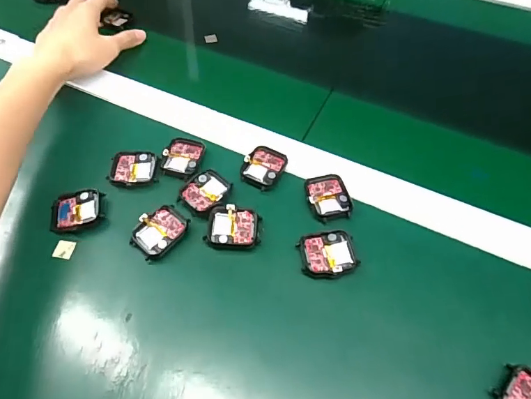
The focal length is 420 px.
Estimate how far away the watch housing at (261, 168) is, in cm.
41.0
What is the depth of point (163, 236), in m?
0.364
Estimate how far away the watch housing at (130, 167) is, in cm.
41.0
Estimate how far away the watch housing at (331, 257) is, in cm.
35.3
